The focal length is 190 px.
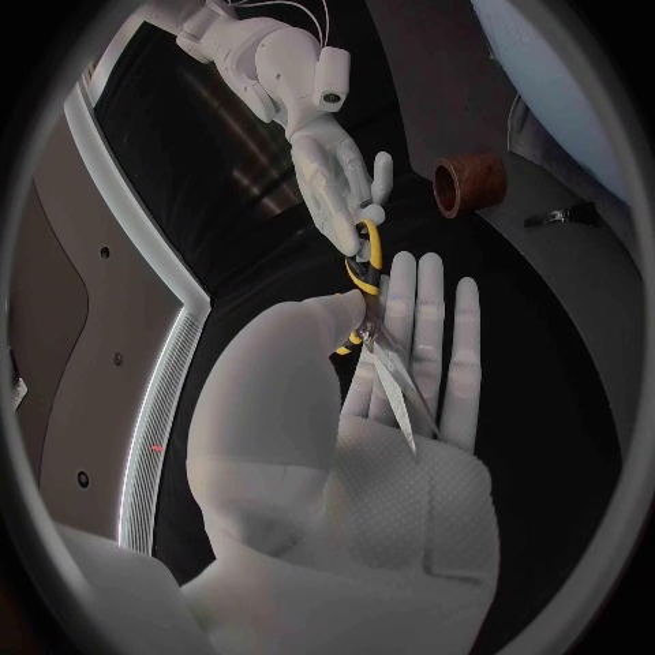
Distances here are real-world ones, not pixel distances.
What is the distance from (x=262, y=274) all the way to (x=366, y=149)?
929mm

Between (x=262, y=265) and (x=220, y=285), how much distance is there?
1.659ft

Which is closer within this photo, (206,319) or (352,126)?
(352,126)

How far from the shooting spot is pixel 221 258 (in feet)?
4.162

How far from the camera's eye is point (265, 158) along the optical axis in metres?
0.861

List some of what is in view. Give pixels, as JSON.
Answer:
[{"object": "blades", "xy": [388, 375]}]

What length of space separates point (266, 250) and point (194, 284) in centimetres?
73.3

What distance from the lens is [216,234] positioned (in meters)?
1.141

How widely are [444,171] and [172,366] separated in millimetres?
1664

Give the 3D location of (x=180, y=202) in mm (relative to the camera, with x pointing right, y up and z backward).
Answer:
(-1051, 714, -954)

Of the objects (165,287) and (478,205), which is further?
(165,287)

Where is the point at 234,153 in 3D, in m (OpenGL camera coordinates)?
(-0.555, 0.817, -0.819)

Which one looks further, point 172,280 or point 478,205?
point 172,280

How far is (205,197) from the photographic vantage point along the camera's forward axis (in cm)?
96.1

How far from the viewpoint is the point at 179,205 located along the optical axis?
0.964 m

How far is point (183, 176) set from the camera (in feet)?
2.779

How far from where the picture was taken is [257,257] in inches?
49.98

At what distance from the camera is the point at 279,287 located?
3.529ft
